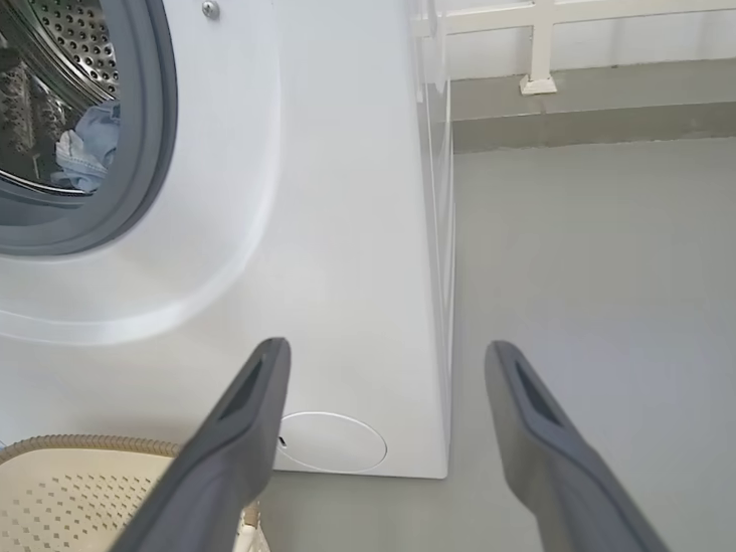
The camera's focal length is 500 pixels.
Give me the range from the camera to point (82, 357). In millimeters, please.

422 millimeters

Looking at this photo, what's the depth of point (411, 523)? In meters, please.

0.471 meters

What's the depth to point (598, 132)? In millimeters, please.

903 millimeters

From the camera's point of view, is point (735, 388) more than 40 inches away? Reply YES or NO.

NO

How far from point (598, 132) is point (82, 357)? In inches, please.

35.2 inches

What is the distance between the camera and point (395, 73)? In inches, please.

9.1 inches

